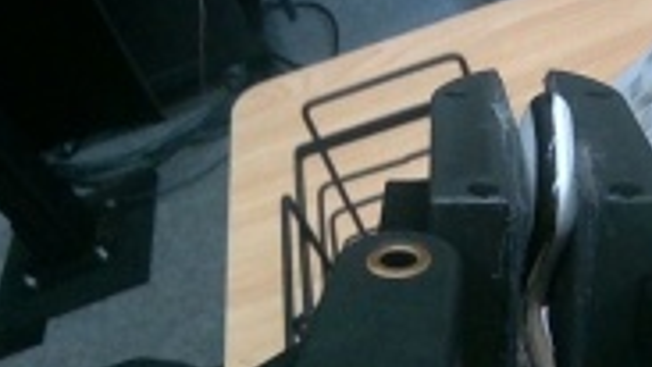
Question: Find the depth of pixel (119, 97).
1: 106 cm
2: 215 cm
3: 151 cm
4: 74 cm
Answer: 3

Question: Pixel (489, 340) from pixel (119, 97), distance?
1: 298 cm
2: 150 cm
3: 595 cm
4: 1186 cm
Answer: 2

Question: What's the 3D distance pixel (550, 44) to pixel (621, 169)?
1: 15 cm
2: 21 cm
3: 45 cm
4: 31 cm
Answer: 3

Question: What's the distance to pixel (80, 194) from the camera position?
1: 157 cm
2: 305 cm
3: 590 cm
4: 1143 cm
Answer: 1

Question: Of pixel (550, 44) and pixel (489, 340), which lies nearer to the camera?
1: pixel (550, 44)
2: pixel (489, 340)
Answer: 2

